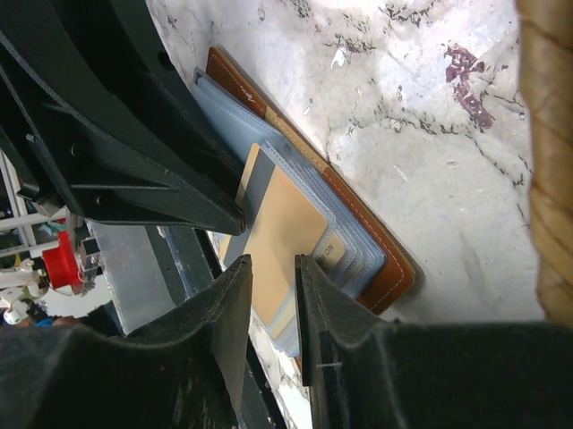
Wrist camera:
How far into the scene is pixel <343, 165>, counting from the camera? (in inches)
5.6 inches, roughly.
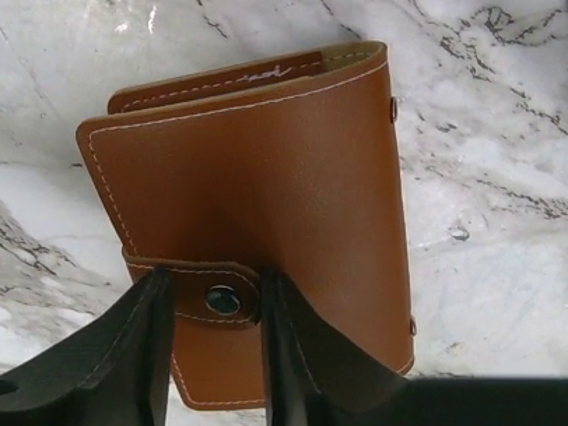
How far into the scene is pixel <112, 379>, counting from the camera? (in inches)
3.0 inches, roughly.
